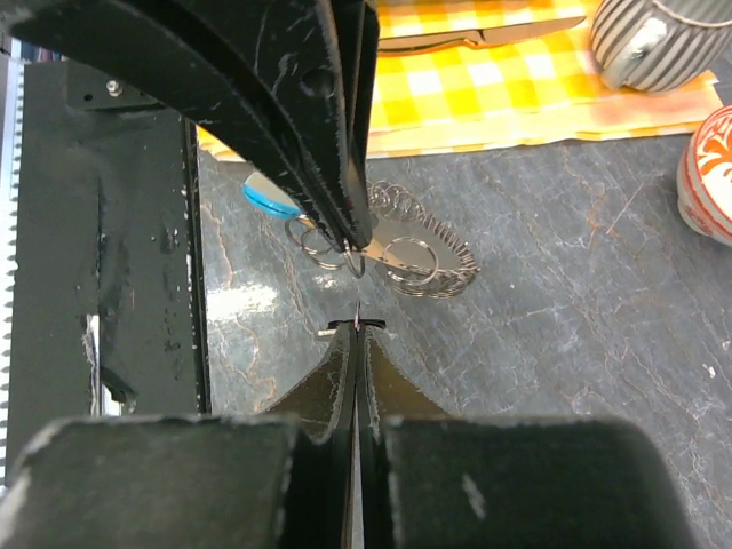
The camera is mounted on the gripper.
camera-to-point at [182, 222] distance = 12.6 inches
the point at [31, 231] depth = 12.0 inches
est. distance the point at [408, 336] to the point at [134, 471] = 11.1 inches
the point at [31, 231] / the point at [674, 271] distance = 18.5 inches
